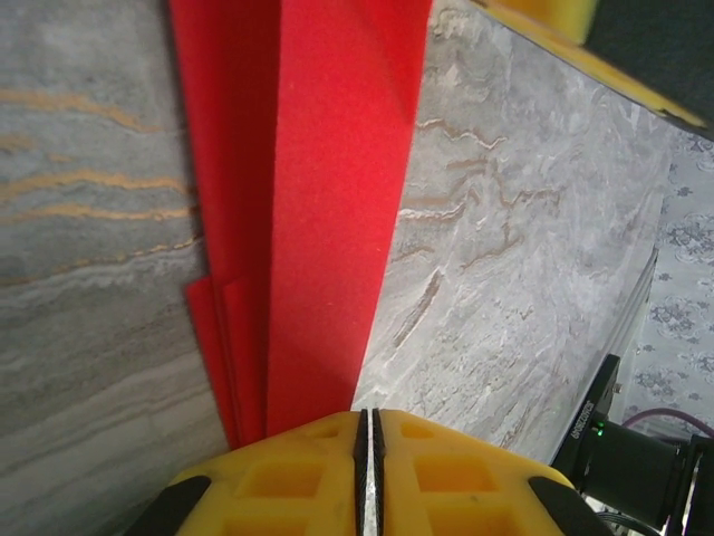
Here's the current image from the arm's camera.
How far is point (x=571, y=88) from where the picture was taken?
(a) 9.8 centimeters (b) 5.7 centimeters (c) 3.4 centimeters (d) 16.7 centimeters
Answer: d
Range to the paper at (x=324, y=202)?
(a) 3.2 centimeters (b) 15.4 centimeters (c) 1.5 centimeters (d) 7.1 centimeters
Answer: d
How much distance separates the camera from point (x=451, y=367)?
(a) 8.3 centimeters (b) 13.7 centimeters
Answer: b
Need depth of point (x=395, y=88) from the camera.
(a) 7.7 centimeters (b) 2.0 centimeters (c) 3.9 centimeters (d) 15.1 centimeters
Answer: a
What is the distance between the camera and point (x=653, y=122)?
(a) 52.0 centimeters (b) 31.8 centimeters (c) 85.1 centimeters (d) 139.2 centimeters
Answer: b
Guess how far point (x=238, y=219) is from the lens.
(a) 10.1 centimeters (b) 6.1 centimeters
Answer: b
